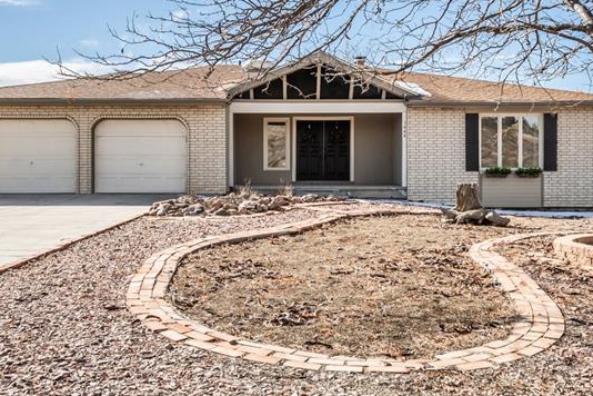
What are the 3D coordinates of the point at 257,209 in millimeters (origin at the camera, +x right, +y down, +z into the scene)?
(-683, 192, 10151)

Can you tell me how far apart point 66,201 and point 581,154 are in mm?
12583

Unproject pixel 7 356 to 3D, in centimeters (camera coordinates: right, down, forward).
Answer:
(-155, 85, 319)

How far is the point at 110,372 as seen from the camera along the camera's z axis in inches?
117

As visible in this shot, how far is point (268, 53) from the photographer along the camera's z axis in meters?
4.62

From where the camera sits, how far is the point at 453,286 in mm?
4813

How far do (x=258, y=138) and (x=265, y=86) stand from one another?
2.24 meters

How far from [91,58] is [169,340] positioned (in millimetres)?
2144

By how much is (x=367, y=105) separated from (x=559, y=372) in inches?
480

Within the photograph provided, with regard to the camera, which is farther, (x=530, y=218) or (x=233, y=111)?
(x=233, y=111)

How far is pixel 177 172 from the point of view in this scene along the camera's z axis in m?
15.3

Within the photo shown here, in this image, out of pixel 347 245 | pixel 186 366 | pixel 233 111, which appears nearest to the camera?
pixel 186 366

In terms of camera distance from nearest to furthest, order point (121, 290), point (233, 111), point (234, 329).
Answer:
point (234, 329) < point (121, 290) < point (233, 111)

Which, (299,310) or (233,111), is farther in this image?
(233,111)

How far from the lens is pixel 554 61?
6.50 m

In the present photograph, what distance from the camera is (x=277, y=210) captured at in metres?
10.2

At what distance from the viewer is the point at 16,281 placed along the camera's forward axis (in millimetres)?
4948

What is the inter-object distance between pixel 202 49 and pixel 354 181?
12481 mm

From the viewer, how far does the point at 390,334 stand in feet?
11.9

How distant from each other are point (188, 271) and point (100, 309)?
4.04 ft

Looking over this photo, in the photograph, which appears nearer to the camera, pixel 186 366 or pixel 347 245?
pixel 186 366

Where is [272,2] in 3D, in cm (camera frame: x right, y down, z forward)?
(-18, -146, 432)

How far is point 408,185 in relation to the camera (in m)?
14.7
